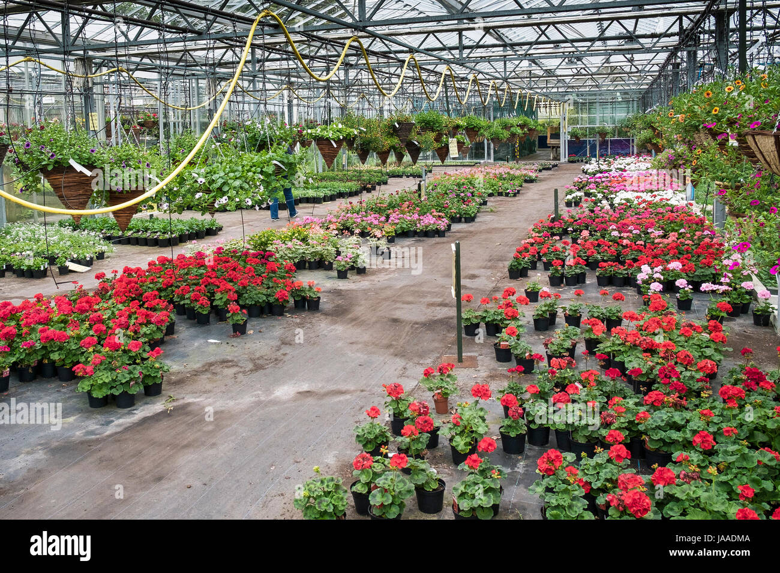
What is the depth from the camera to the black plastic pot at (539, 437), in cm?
417.2
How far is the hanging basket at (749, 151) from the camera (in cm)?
408.6
